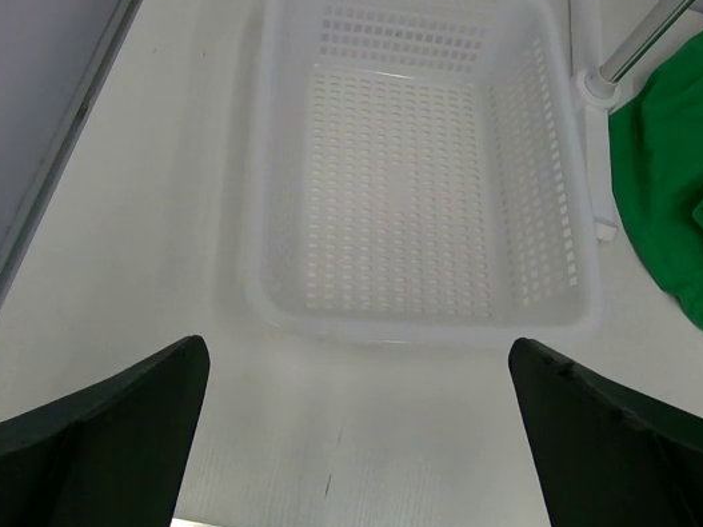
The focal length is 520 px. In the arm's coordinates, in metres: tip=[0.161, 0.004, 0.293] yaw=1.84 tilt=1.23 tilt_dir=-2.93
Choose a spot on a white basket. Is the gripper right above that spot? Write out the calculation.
White basket: pixel (419, 203)
Spot straight below the gripper: (303, 431)
Offset right in the image ≈ 0.099 m
Offset up in the image ≈ 0.215 m
Image right, in the arm's axes = (cos(yaw), sin(yaw)) = (cos(1.84), sin(1.84)) = (-0.266, 0.964)
Image up, in the arm's axes = (-sin(yaw), cos(yaw)) = (-0.964, -0.266)
Move = offset right * image right + offset up * image up = 0.099 * (-0.266, 0.964) + 0.215 * (-0.964, -0.266) = (-0.234, 0.038) m
Goal = tip + move = (0.161, 0.004) + (-0.234, 0.038) = (-0.073, 0.042) m
Distance to move = sqrt((-0.234)^2 + 0.038^2) = 0.237 m
Lined up (within 0.02 m)? 0.237 >= 0.02, so no
